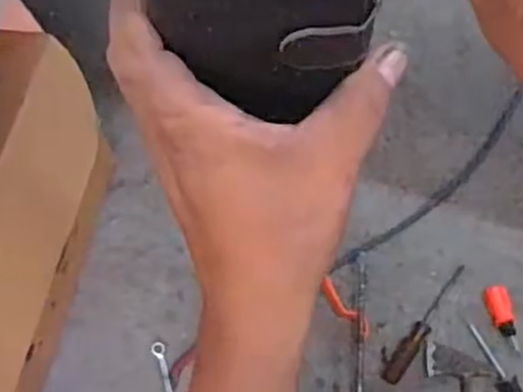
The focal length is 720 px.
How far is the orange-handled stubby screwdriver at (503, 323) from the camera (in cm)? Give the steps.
Opposite edges: (494, 284), (517, 353)
Real span parallel to the image plane: about 9.5 cm
Span in the image = sqrt((517 - 494)^2 + (353 - 284)^2) = 73 px
Distance from the camera = focal length * real span / span in the image = 720 * 9.5 / 73 = 93.7 cm
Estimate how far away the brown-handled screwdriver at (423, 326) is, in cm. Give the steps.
Opposite edges: (465, 267), (384, 380)
Real span parallel to the image plane: about 18.3 cm
Span in the image = sqrt((465 - 384)^2 + (380 - 267)^2) = 139 px
Distance from the camera = focal length * real span / span in the image = 720 * 18.3 / 139 = 94.8 cm
